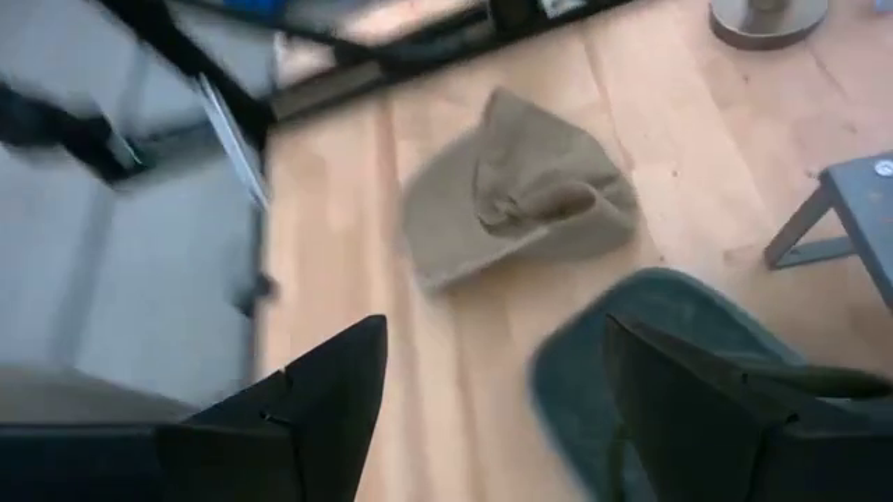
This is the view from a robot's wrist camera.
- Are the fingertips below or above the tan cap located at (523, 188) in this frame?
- below
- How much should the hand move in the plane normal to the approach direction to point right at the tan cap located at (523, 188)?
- 5.9 cm to the right and 3.3 cm down
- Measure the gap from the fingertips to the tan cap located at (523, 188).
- 32.3 cm
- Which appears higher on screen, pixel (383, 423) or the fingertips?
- the fingertips
